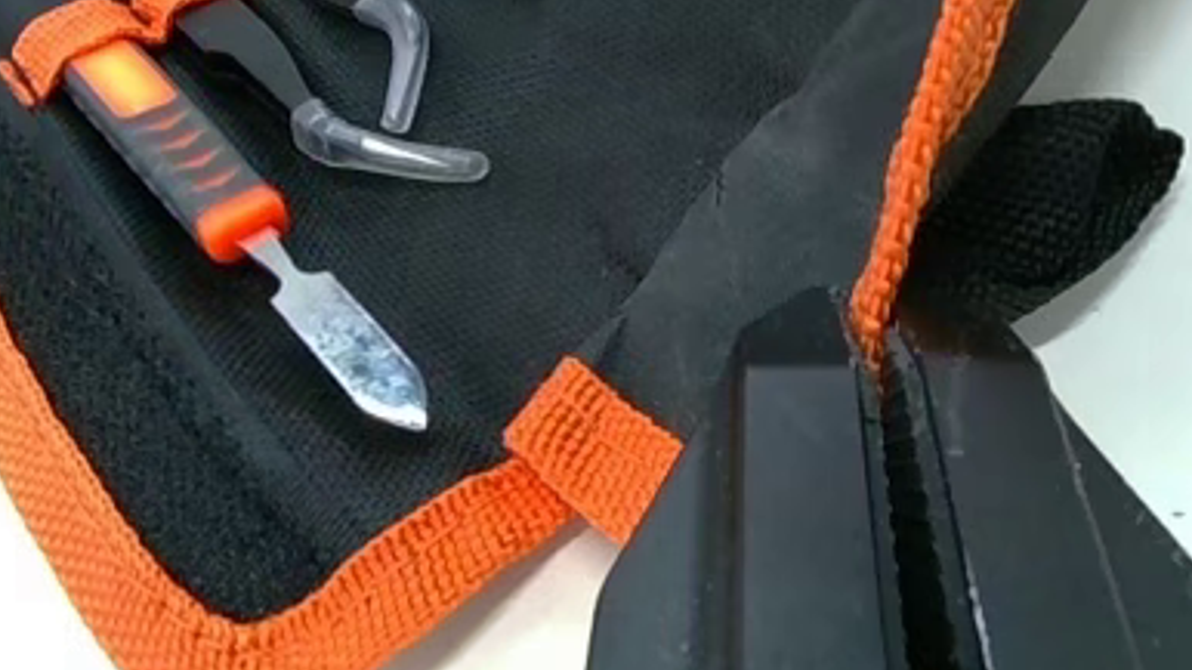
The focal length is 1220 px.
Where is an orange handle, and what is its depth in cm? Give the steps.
Position in the image: (168, 140)
Edge pixels: (143, 178), (209, 118)
Apparent size = √((209 − 143)² + (178 − 118)²) = 89 px
Physical size ≈ 1.1 cm
Distance from the camera = focal length × physical size ÷ apparent size = 1220 × 1.1 ÷ 89 = 15.1 cm
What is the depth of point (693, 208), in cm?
12.1
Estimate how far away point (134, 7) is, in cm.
16.8
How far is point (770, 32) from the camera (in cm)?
14.3
